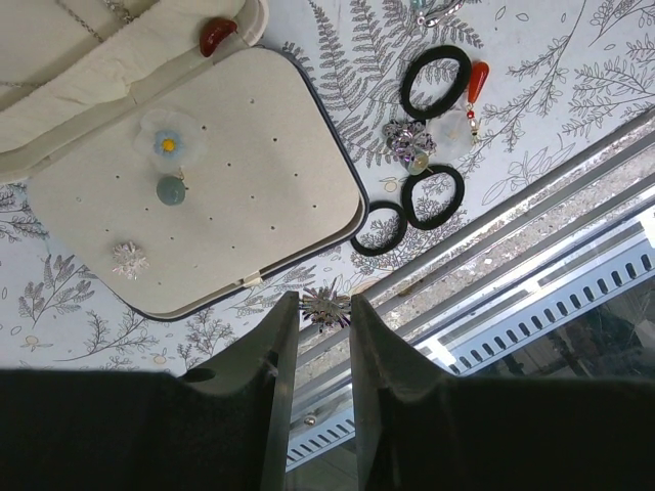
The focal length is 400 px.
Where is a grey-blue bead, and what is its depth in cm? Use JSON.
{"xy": [171, 191], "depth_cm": 19.4}
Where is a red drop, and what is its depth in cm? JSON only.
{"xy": [481, 69], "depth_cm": 20.8}
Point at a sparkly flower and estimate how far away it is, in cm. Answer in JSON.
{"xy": [171, 137], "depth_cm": 18.2}
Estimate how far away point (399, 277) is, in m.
0.285
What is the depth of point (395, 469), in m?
0.069
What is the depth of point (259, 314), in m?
0.293
